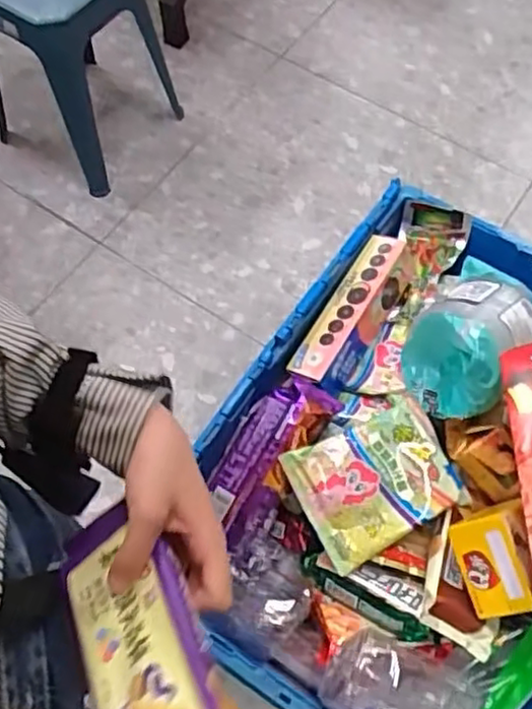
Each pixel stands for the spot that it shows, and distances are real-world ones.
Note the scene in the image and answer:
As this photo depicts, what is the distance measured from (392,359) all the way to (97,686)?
50.0 cm

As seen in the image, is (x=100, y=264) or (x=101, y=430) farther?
(x=100, y=264)

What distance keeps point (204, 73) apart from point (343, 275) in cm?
127.1

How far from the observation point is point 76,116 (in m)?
1.53

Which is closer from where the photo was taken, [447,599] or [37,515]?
[37,515]

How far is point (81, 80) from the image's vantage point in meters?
1.42

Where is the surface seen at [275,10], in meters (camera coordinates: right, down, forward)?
(0.027, -0.954, 1.936)

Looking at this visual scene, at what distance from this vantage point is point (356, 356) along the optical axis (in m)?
0.81

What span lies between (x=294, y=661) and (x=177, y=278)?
101.8cm

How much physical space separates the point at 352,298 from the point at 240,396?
0.18 metres

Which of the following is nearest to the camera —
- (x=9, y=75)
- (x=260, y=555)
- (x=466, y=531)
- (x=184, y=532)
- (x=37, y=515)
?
(x=184, y=532)

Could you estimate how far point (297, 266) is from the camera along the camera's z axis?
63.75 inches

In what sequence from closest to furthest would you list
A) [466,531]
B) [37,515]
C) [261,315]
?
1. [37,515]
2. [466,531]
3. [261,315]

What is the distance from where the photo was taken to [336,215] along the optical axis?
5.569 feet

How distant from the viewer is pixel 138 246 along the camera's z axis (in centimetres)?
165.4

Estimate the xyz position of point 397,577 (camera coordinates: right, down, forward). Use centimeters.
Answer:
(13.1, 22.1, 69.5)

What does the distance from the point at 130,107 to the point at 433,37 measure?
874 mm

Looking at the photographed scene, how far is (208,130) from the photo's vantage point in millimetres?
1790

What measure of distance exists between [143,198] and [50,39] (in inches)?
17.02

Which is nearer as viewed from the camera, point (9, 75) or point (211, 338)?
point (211, 338)

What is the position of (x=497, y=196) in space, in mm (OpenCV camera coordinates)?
(575, -391, 1734)

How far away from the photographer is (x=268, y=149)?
176.5cm

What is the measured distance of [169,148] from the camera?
1758 mm
